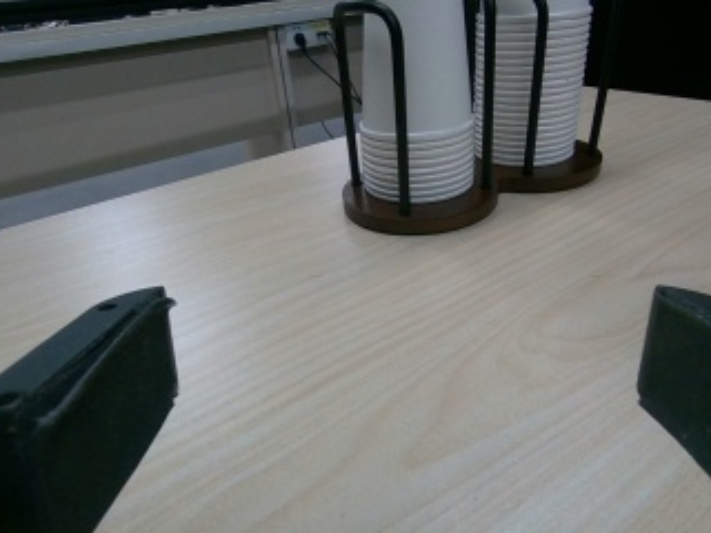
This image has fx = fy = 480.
For the surface at (276, 312) versus the dark cup holder at (421, 212), the deeper object is the dark cup holder at (421, 212).
The estimated distance from the dark cup holder at (421, 212) to the surface at (414, 445) is 164 mm.
The estimated depth of the surface at (476, 480) from the camera is 148 mm.
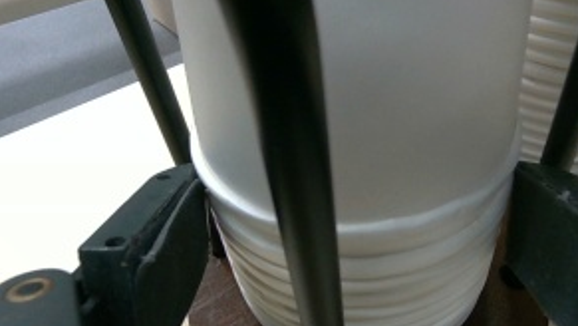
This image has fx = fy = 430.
For the surface at (106, 70) versus the surface at (62, 32), the deeper object is the surface at (62, 32).
The estimated distance from the surface at (418, 163) to the top cup at (420, 68) is 15 mm.
The estimated depth of the surface at (66, 84) from the camera is 1523 mm.
